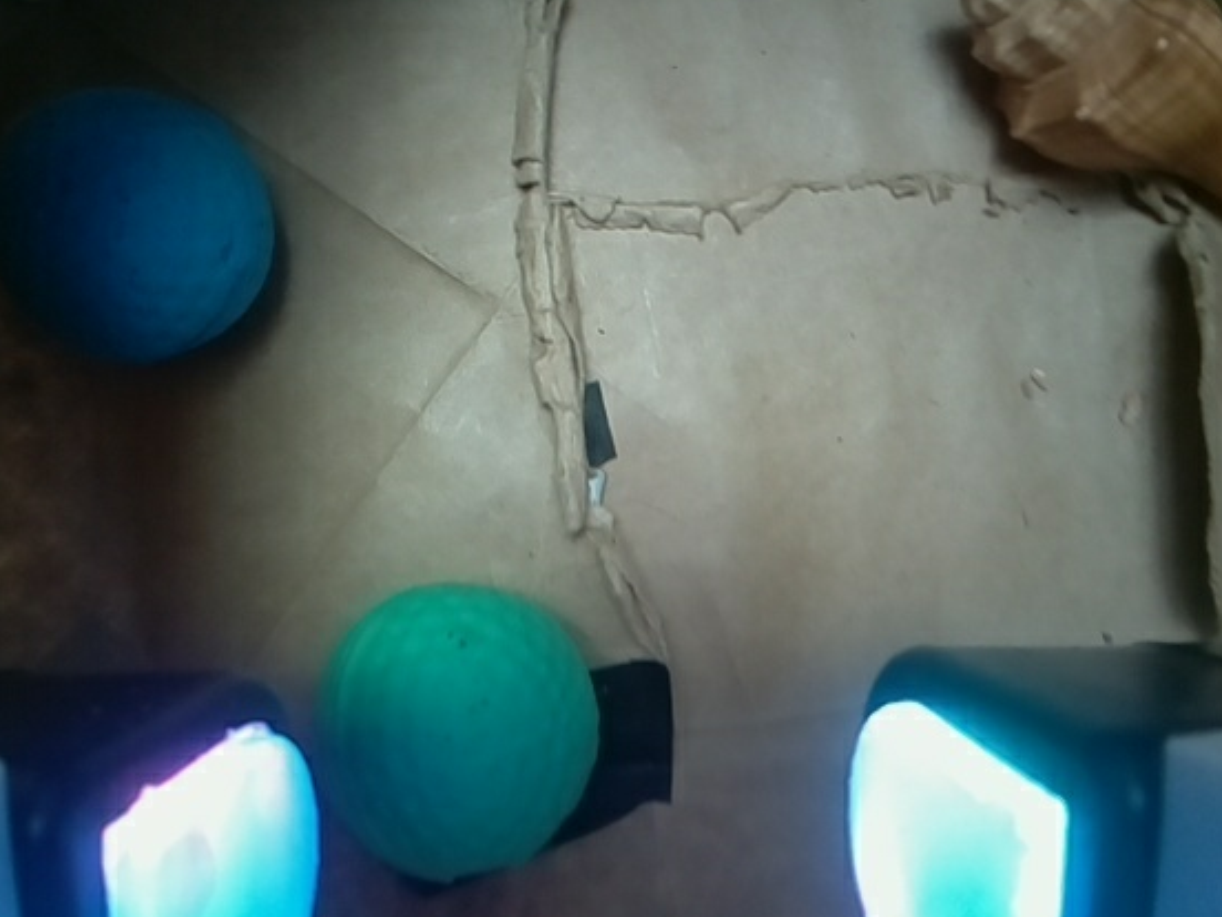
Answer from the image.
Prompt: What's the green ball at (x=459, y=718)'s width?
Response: 40 millimeters

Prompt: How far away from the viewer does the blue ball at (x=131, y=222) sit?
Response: 99 millimeters

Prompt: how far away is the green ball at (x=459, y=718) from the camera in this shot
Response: 96 millimeters

